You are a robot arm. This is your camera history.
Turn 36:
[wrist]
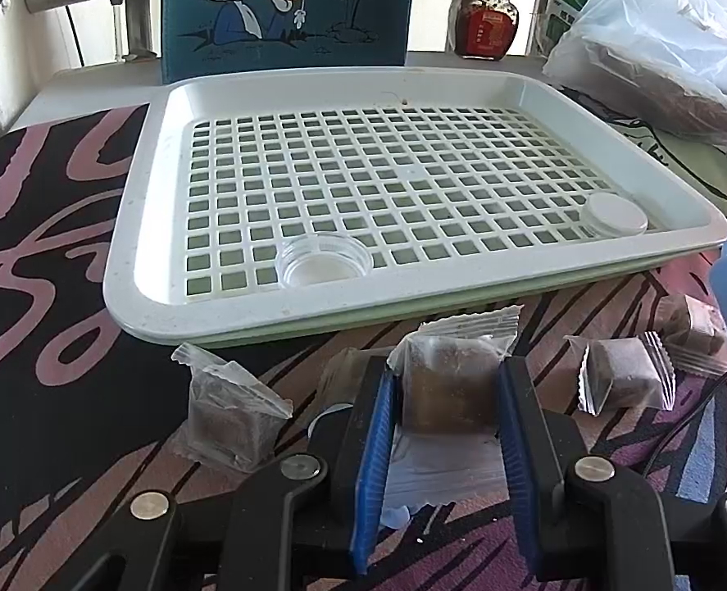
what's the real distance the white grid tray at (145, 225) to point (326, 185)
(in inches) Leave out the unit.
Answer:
4.3
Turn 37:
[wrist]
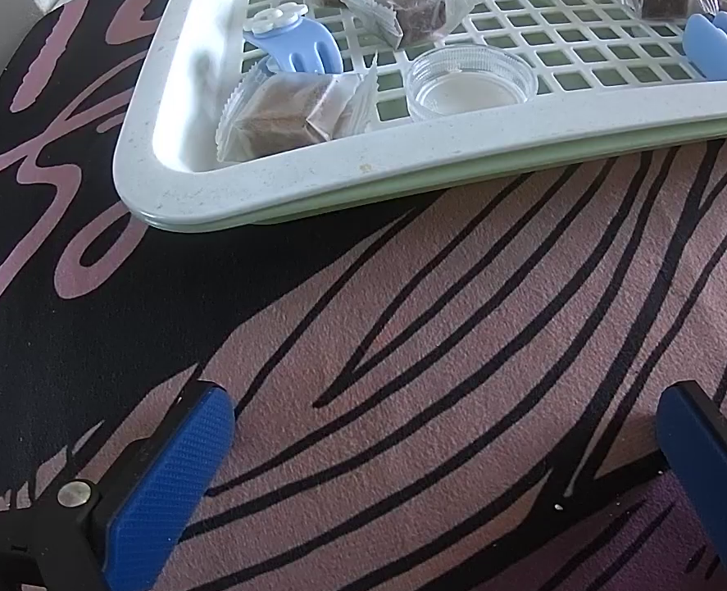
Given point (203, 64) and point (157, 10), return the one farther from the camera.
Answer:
point (157, 10)
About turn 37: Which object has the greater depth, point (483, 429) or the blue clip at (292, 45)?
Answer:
blue clip at (292, 45)
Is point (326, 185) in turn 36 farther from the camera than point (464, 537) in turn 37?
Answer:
Yes.
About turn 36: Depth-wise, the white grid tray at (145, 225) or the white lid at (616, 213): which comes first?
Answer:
white grid tray
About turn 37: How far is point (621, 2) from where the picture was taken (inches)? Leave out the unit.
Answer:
7.0
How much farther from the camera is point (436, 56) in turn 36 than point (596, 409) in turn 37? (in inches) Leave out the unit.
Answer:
17.5
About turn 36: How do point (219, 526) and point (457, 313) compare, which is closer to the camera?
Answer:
point (219, 526)
